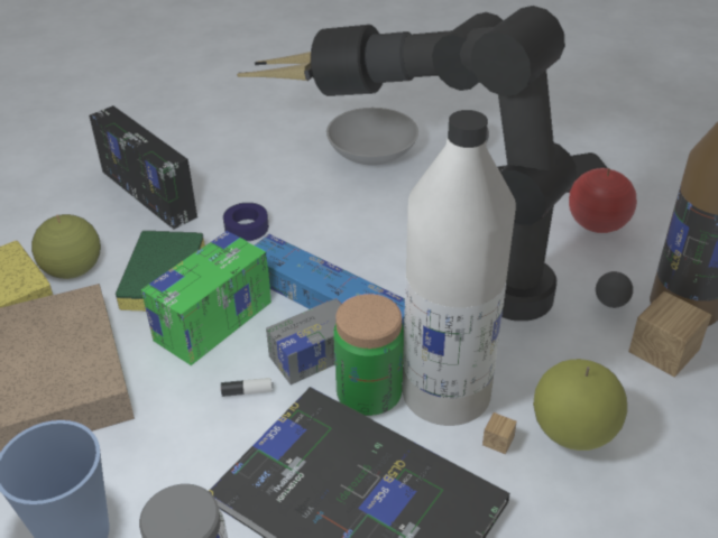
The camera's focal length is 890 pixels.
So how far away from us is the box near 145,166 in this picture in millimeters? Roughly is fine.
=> around 1059 mm
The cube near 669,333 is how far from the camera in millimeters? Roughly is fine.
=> around 868 mm
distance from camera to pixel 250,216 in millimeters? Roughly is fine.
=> around 1094 mm
